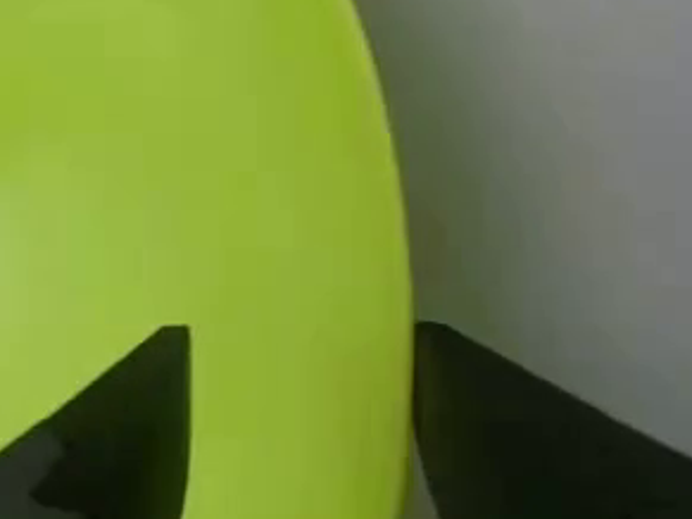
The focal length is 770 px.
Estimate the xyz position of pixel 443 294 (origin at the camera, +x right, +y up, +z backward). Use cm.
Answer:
(1.6, -0.6, -14.0)

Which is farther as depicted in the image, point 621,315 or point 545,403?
point 621,315

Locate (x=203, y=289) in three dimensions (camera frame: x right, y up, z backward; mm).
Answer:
(-30, -6, -156)

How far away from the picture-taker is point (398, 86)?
145 mm

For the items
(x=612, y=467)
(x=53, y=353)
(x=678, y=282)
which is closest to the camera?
(x=612, y=467)

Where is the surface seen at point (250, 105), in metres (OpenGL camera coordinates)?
(-0.018, 0.030, -0.146)

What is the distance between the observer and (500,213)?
0.133 metres

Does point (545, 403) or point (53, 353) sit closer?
point (545, 403)

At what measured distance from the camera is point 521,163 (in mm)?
131

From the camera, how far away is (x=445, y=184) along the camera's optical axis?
139mm

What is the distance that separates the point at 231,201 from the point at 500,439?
0.085 metres

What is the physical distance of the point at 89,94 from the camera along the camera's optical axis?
178mm

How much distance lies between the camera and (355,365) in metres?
0.128

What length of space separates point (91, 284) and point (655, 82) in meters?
0.126

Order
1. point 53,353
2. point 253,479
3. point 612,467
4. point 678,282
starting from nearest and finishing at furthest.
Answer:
point 612,467
point 678,282
point 253,479
point 53,353

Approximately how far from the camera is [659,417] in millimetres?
120

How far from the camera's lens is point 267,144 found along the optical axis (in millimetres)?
144

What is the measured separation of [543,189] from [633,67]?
0.073ft

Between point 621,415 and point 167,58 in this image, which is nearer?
point 621,415

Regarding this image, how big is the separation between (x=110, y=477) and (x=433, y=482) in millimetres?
49

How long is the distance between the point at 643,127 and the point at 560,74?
1.5cm

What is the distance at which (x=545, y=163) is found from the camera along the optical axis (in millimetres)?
129
